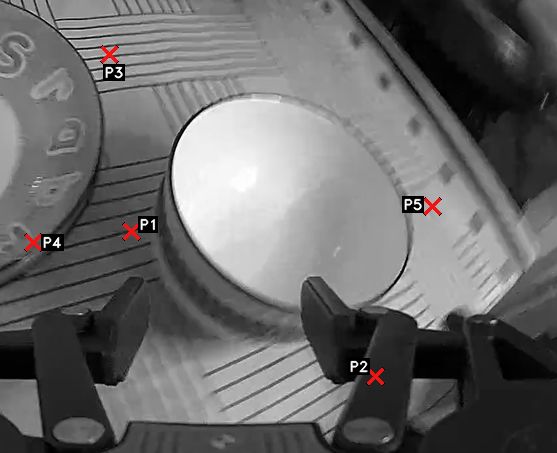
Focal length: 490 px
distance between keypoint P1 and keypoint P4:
79mm
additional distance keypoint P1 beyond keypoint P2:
200mm
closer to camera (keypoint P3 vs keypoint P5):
Keypoint P3
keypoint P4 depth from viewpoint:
204mm
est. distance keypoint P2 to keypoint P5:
366mm
